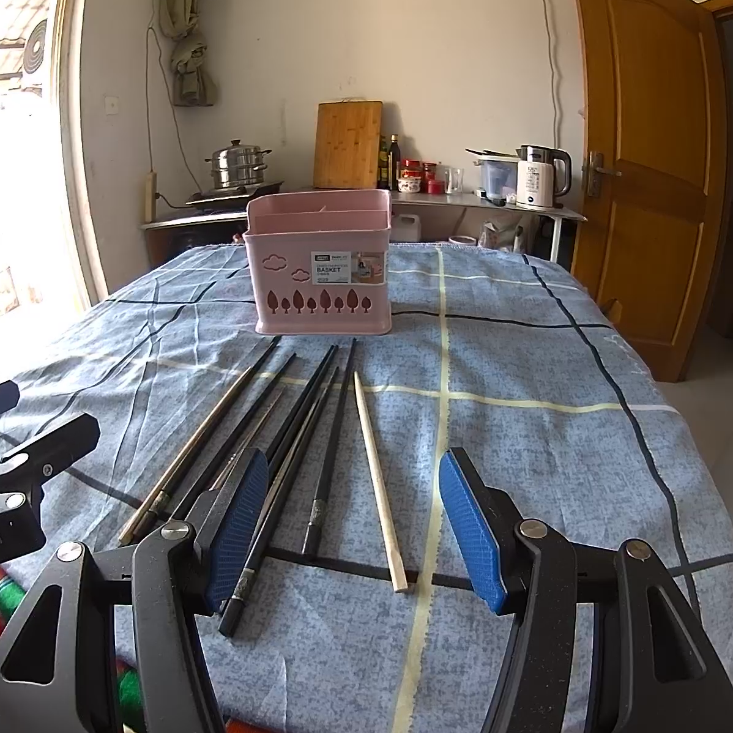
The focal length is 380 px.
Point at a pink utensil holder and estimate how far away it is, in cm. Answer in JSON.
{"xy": [317, 248], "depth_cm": 35.0}
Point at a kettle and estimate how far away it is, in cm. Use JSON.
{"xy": [535, 170], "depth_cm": 107.3}
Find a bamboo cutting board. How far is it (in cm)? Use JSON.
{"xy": [347, 129], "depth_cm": 148.9}
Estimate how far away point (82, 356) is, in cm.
37.3
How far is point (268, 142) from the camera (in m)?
1.626
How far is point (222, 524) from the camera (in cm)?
7.8
